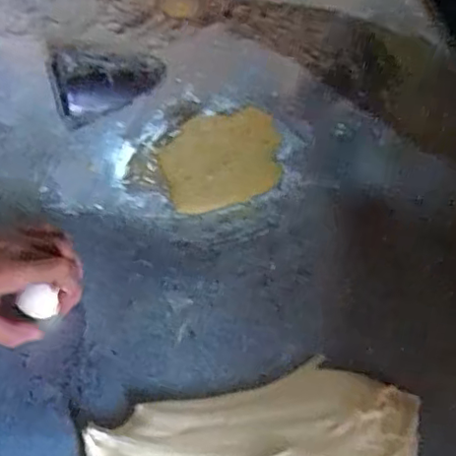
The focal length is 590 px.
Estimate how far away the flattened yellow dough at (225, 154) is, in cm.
62.4
